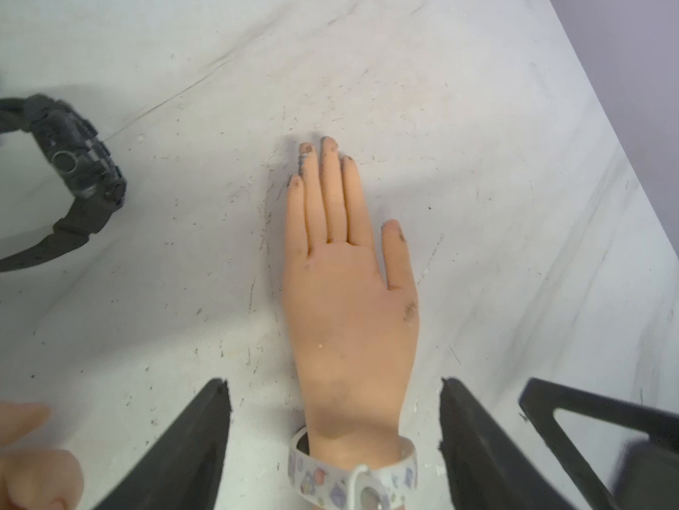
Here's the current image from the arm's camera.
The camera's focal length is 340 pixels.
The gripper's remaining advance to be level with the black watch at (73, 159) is 3.4 inches.
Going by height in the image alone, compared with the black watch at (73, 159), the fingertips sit lower.
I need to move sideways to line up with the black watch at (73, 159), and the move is 4.8 inches to the left.
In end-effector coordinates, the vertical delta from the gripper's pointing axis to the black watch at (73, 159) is 1.4 inches up.
